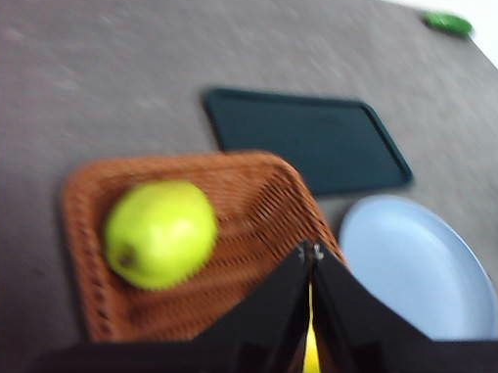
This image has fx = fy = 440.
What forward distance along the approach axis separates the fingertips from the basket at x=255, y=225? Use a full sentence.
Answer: Along where the gripper points, the separation between its tips and the basket at x=255, y=225 is 25.7 cm.
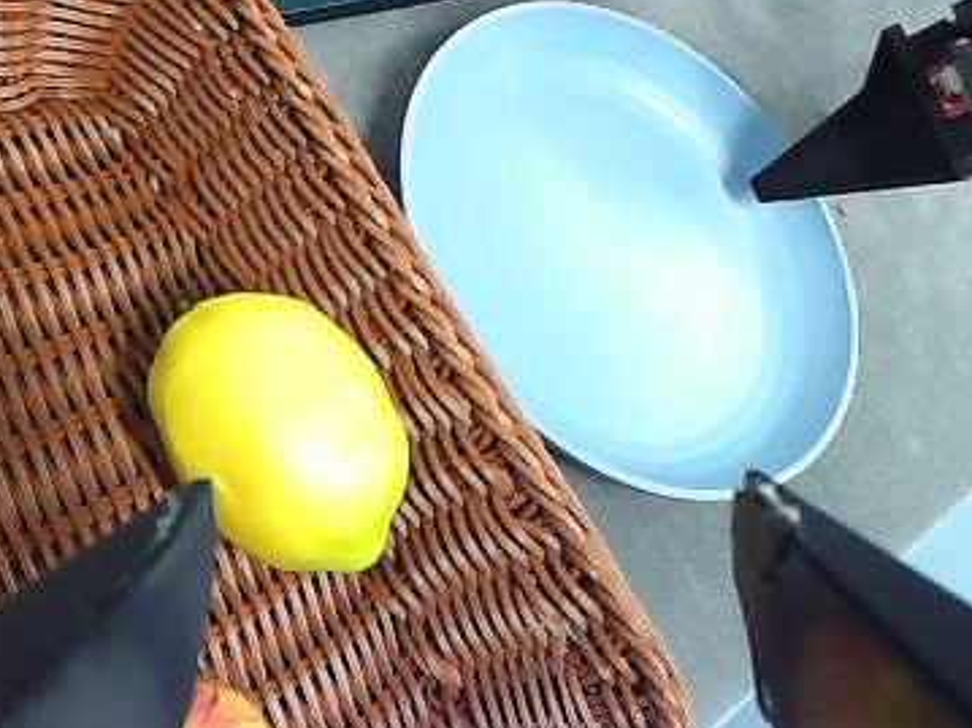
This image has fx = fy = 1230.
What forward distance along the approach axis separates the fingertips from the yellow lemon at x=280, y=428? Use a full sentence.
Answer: Along where the gripper points, the separation between its tips and the yellow lemon at x=280, y=428 is 15.0 cm.
